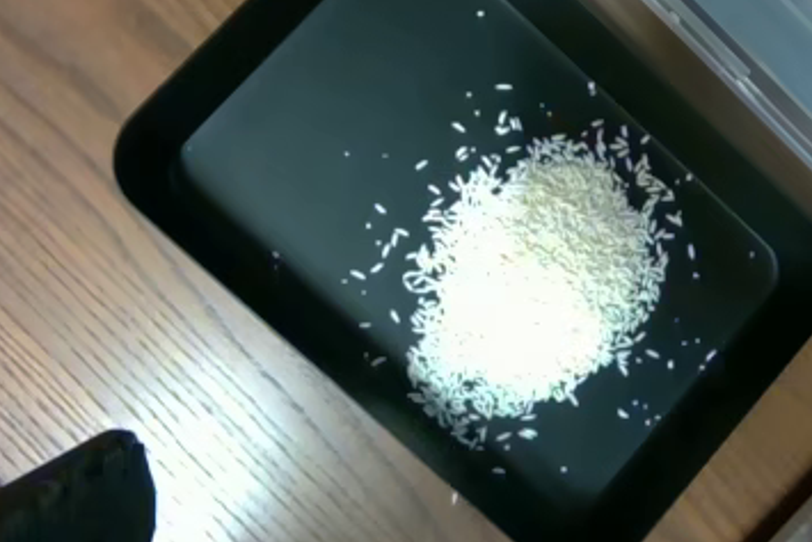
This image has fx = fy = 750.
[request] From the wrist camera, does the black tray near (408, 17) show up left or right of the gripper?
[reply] left
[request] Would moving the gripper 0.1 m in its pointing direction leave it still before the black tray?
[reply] yes
